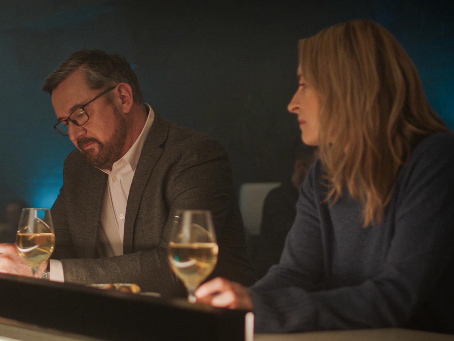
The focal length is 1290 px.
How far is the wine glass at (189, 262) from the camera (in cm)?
222.6
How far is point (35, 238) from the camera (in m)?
2.544
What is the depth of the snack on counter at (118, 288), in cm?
235.0
